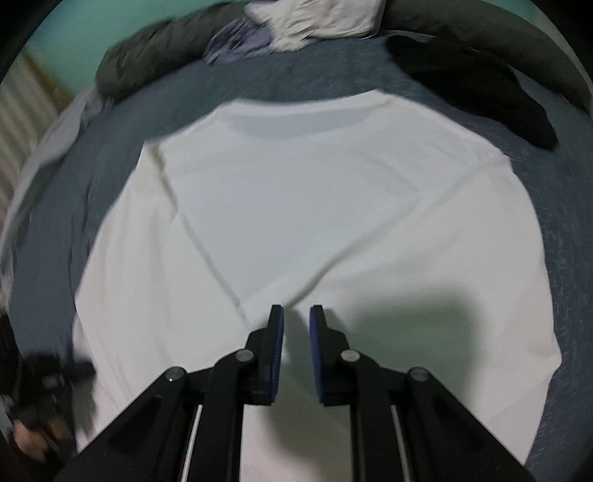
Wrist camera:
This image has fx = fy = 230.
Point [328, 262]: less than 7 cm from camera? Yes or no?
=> no
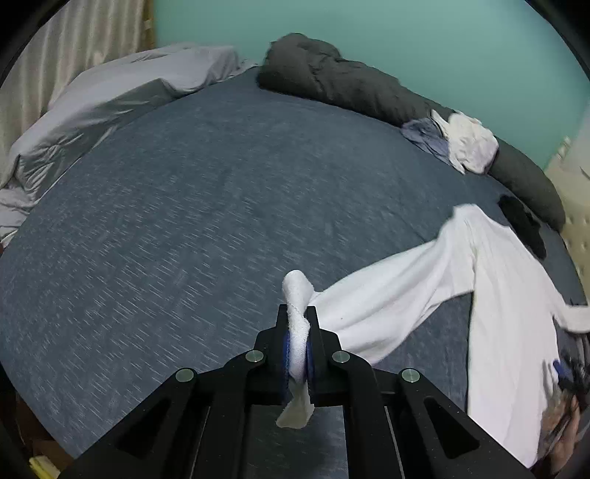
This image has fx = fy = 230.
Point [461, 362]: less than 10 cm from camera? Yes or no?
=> no
